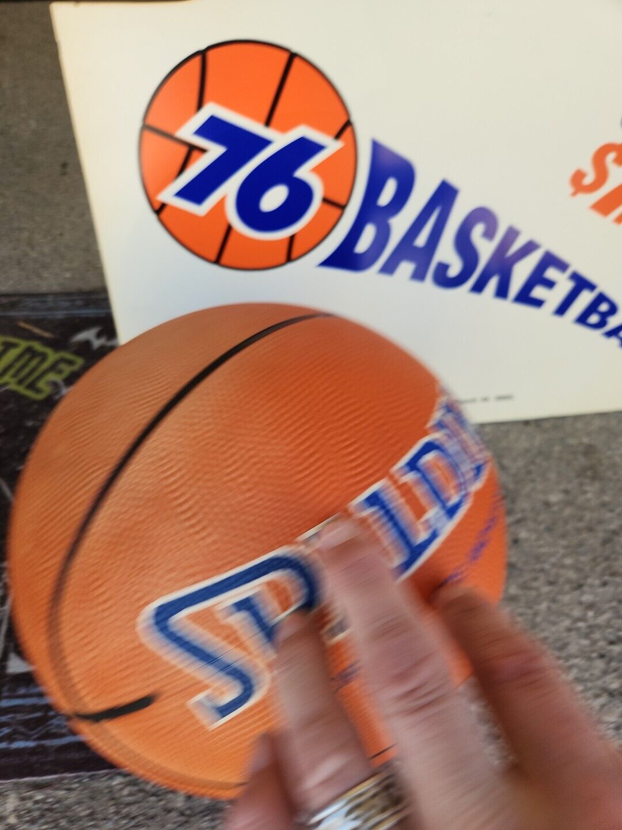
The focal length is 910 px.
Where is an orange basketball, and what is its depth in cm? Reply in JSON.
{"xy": [231, 526], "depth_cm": 28.2}
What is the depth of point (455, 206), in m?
0.41
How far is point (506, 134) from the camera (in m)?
0.39
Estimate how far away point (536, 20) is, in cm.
35.4
